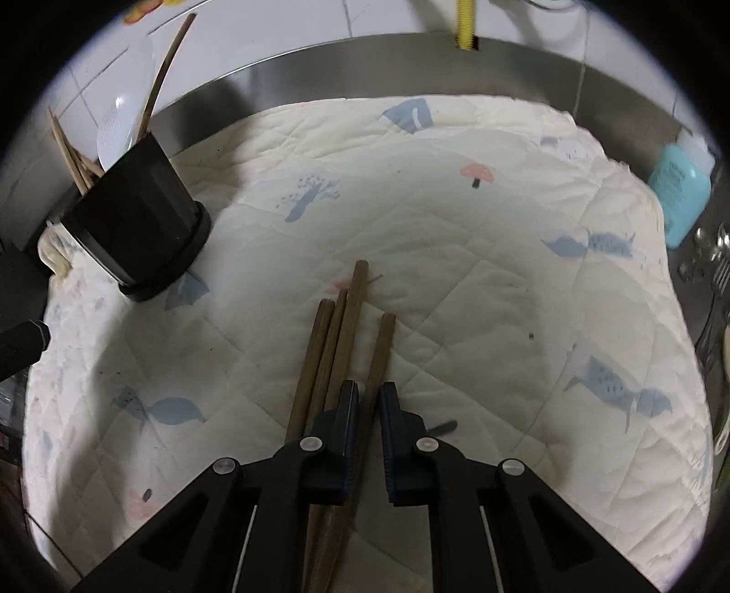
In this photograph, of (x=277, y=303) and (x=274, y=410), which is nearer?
(x=274, y=410)

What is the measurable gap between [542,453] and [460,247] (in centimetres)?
12.3

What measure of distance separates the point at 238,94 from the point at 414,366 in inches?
11.86

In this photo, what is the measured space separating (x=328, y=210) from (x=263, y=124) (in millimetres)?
147

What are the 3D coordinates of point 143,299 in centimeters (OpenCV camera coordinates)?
(-18.9, -1.3, 18.2)

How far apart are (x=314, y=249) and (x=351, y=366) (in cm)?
8.4

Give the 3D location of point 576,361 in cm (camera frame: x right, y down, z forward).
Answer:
(10.8, 2.4, 11.3)

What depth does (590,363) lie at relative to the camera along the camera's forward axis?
0.11 metres

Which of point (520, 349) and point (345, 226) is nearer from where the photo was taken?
point (520, 349)

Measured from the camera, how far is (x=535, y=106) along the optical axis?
8.49 inches

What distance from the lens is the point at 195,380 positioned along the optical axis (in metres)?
0.14

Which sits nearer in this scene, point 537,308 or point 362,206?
point 537,308

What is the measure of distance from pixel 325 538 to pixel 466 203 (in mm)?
213

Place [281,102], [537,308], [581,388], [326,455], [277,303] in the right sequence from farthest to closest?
[281,102]
[277,303]
[537,308]
[581,388]
[326,455]

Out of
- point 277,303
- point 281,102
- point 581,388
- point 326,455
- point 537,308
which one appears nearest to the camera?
point 326,455

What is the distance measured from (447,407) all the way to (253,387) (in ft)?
0.32

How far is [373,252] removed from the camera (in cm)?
16.7

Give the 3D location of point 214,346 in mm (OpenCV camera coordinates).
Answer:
(-92, 20, 151)

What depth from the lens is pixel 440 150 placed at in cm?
21.1

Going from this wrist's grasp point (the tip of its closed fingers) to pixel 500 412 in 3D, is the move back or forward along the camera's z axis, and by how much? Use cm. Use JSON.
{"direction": "back", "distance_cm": 1.9}

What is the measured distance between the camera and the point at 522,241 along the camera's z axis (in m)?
0.15

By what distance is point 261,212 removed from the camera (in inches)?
8.12

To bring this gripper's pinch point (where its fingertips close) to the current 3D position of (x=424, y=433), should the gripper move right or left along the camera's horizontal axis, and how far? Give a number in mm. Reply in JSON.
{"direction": "right", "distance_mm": 18}

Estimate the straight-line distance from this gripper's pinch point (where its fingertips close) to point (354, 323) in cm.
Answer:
3.5

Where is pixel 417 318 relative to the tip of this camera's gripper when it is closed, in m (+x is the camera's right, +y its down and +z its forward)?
(0.025, -0.034, 0.012)

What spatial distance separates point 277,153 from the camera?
9.53 inches

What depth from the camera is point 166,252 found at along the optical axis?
17.4 cm
